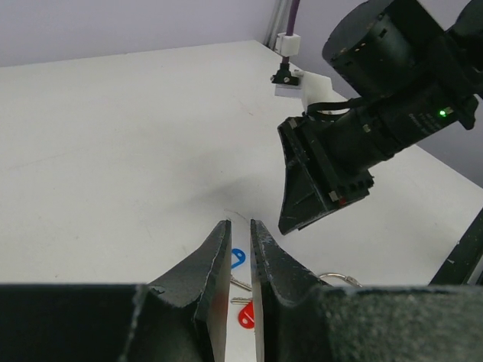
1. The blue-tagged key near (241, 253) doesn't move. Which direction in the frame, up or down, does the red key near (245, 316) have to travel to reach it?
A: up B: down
A
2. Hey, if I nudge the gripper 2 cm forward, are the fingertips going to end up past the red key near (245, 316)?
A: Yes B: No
B
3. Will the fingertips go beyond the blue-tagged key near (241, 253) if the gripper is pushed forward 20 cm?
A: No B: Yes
B
